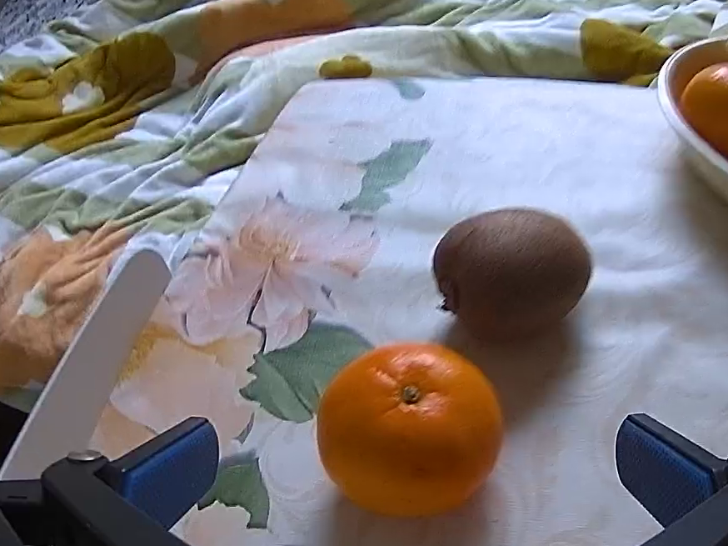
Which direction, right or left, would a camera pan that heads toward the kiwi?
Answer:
right
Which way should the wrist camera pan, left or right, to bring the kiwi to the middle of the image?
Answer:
right
